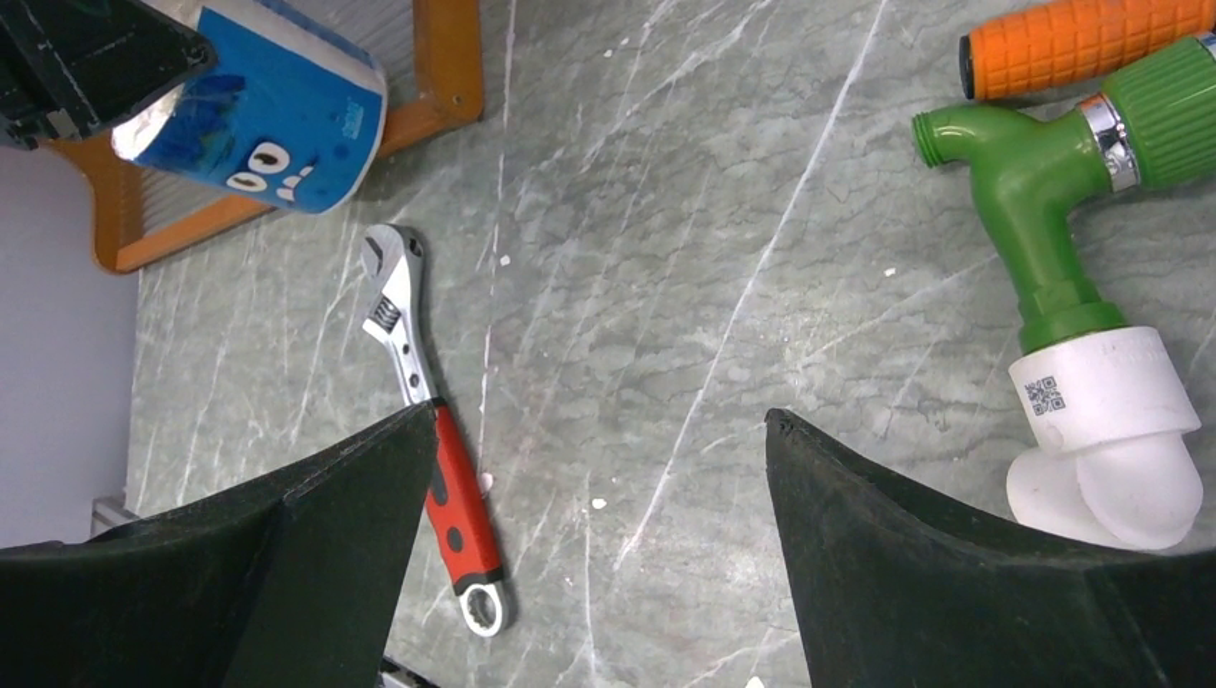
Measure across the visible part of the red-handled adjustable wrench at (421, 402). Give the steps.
Real size ≈ 25.1 cm
Endpoints: (377, 225), (479, 633)
Size in the image = sqrt((479 - 377)^2 + (633 - 225)^2) = 421 px
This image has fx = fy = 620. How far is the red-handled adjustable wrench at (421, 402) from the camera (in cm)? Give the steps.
Depth = focal length * real size / size in the image = 620 * 25.1 / 421 = 37.0 cm
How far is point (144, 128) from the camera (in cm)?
30.9
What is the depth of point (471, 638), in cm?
35.7
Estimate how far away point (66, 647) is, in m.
0.055
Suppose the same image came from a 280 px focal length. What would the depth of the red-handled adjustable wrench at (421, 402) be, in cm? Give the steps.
Depth = focal length * real size / size in the image = 280 * 25.1 / 421 = 16.7 cm
